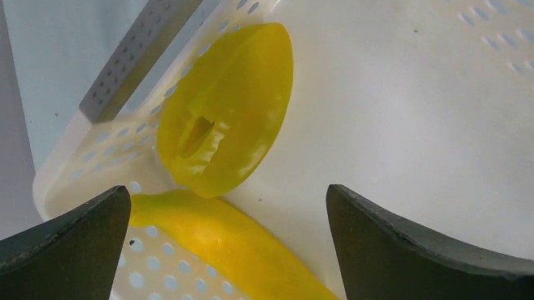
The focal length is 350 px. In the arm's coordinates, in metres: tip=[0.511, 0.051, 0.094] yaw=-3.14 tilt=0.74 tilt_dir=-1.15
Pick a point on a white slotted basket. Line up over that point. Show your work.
White slotted basket: pixel (426, 123)
Going straight down, the gripper lands at: (249, 173)
Offset right in the image ~ 0.085 m
Offset up in the image ~ 0.024 m
Image right, in the arm's axes = (cos(yaw), sin(yaw)) = (cos(-3.14), sin(-3.14)) = (-1.000, -0.002)
Image up, in the arm's axes = (-sin(yaw), cos(yaw)) = (0.002, -1.000)
Move = offset right * image right + offset up * image up = 0.085 * (-1.000, -0.002) + 0.024 * (0.002, -1.000) = (-0.085, -0.024) m
Target = tip + move = (0.511, 0.051) + (-0.085, -0.024) = (0.426, 0.027) m
Distance to move = sqrt((-0.085)**2 + (-0.024)**2) = 0.088 m
Already lined up (within 0.02 m)? 0.088 >= 0.02, so no
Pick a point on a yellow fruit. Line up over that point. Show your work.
Yellow fruit: pixel (203, 222)
Going straight down, the gripper lands at: (249, 173)
Offset right in the image ~ -0.032 m
Offset up in the image ~ -0.037 m
Image right, in the arm's axes = (cos(yaw), sin(yaw)) = (cos(-3.14), sin(-3.14)) = (-1.000, -0.002)
Image up, in the arm's axes = (-sin(yaw), cos(yaw)) = (0.002, -1.000)
Move = offset right * image right + offset up * image up = -0.032 * (-1.000, -0.002) + (-0.037) * (0.002, -1.000) = (0.032, 0.037) m
Target = tip + move = (0.511, 0.051) + (0.032, 0.037) = (0.543, 0.088) m
Distance to move = sqrt(0.032**2 + 0.037**2) = 0.049 m
Already lined up (within 0.02 m)? 0.049 >= 0.02, so no
